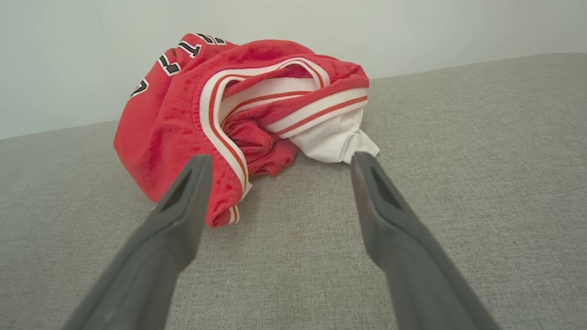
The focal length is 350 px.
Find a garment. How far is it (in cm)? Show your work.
Pixel: (254, 100)
Endpoints: (128, 169), (346, 62)
Size in pixels = √((346 − 128)² + (169 − 62)²) = 243 px
Physical size ≈ 19.6 cm
Distance = focal length × physical size ÷ size in pixels = 350 × 19.6 ÷ 243 = 28.2 cm
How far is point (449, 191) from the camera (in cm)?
24.5
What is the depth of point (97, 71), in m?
0.651
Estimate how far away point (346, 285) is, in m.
0.201
